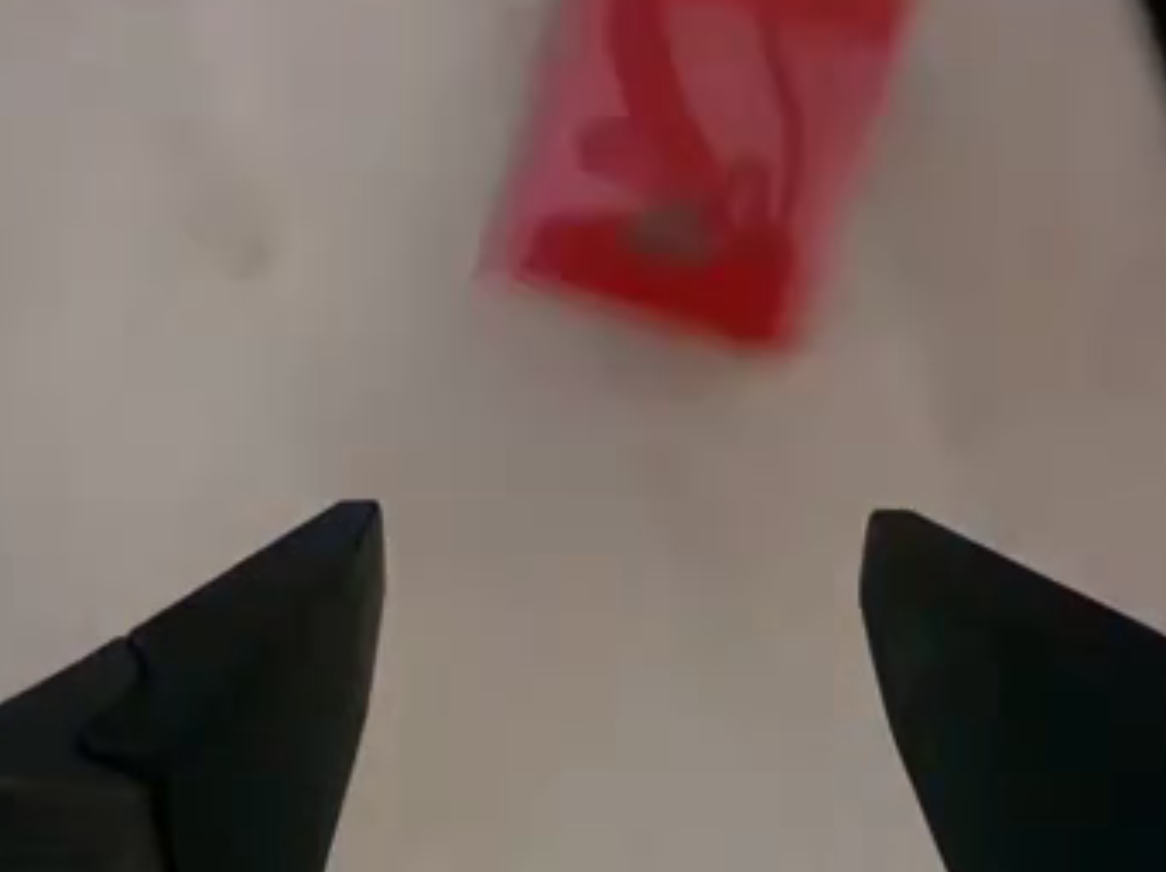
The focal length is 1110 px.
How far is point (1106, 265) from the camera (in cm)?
17.6
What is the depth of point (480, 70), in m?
0.181
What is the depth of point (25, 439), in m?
0.188
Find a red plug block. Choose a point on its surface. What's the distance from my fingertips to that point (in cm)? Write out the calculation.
Where the fingertips would meet: at (618, 553), depth ≈ 11.0 cm
Red plug block: at (730, 25), depth ≈ 15.1 cm
Forward = object depth − fingertip depth = 15.1 − 11.0 = 4.1 cm
Right of the fingertips ≈ 1.9 cm
Down from the fingertips ≈ -6.5 cm
Distance = √(forward² + right² + down²) = √(4.1² + 1.9² + (-6.5)²) = 7.9 cm
